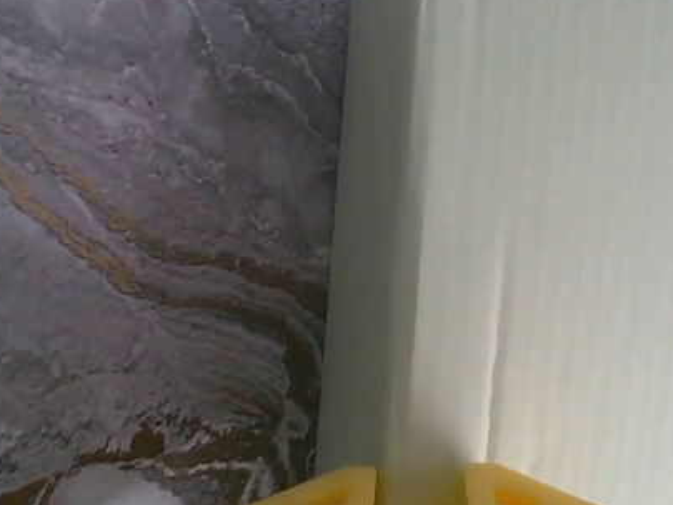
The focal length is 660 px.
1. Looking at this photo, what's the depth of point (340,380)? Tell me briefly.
I'd estimate 11.2 centimeters.
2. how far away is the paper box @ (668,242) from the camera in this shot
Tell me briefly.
It's roughly 9.9 centimeters from the lens.
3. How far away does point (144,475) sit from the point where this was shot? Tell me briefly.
That's 10.1 centimeters.
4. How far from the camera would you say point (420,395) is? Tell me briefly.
8.7 centimeters.
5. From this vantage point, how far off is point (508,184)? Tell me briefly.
It's roughly 9.1 centimeters from the lens.
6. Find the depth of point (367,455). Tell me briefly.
Its depth is about 9.3 centimeters.
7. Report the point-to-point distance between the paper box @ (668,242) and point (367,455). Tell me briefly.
~5.8 centimeters
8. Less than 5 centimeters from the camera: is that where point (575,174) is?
no
